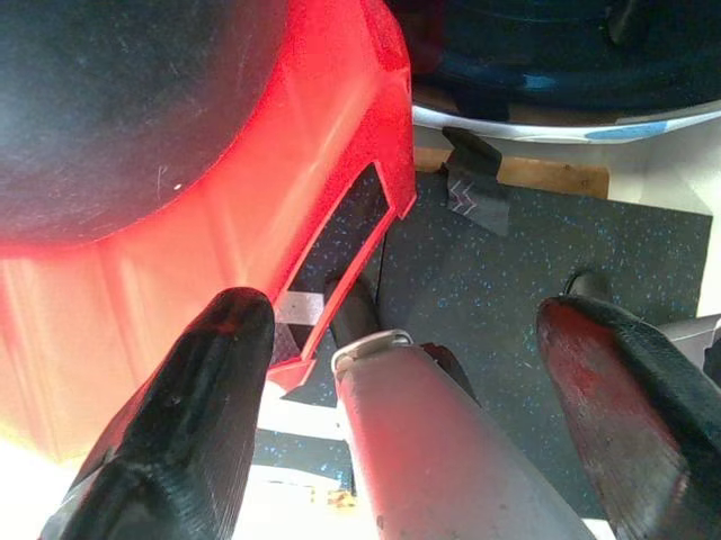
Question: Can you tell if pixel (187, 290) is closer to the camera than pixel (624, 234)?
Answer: yes

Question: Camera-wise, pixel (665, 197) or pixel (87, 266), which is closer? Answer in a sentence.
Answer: The closer one is pixel (87, 266).

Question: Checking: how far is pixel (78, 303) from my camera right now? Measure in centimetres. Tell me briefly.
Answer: Somewhere near 20.9 cm.

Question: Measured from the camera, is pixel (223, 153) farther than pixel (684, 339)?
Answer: no

